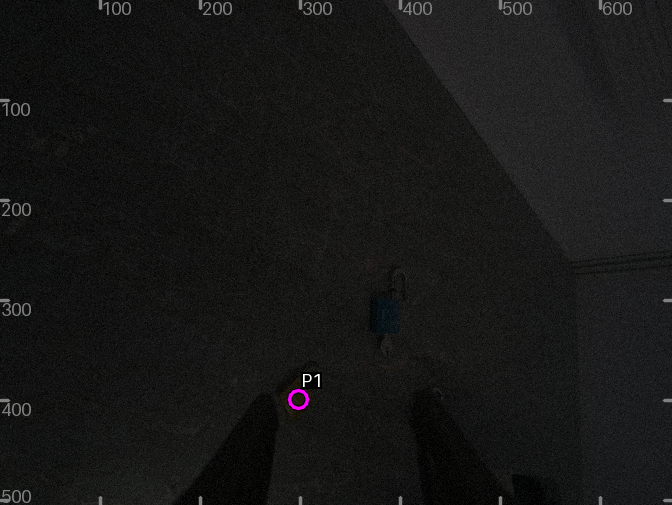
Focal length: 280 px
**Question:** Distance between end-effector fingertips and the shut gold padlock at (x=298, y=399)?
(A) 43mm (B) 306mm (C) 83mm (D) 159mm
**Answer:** (D) 159mm

